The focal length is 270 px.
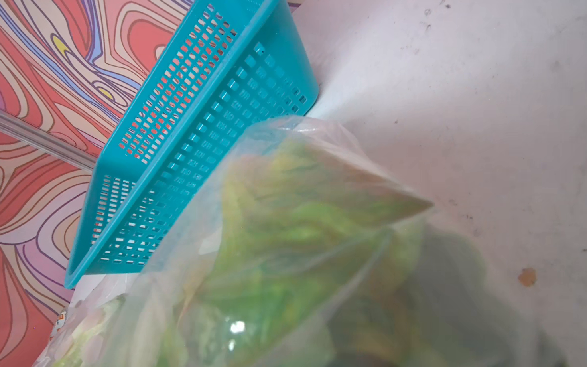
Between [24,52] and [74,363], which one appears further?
[24,52]

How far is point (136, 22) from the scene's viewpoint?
459 mm

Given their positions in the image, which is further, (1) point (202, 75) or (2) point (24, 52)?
(2) point (24, 52)

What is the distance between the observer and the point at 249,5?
0.36 m

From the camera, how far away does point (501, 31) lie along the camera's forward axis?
19.7 centimetres

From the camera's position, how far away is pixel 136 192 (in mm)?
218

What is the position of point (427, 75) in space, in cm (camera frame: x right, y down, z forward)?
(9.8, -7.4, 21.8)

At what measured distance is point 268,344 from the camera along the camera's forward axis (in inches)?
3.26

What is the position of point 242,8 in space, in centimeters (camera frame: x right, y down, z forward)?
(-7.4, -22.6, 38.5)

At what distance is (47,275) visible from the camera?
587mm

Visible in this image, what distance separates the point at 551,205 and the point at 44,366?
0.46 metres

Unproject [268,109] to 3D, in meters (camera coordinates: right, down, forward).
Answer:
(-0.026, -0.064, 0.255)

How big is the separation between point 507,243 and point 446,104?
0.09 m

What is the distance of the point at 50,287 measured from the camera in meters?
0.58

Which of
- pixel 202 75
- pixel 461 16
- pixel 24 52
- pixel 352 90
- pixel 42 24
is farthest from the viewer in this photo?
pixel 24 52

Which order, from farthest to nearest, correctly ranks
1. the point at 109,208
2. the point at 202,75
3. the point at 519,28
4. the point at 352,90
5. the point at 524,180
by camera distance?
1. the point at 202,75
2. the point at 109,208
3. the point at 352,90
4. the point at 519,28
5. the point at 524,180

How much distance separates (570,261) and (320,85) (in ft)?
0.77

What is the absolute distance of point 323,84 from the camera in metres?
0.30

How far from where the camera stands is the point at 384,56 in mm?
255

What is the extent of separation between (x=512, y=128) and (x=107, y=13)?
1.895ft

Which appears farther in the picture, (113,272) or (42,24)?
(42,24)

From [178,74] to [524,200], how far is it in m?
0.42

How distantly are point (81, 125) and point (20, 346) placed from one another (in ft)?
1.64
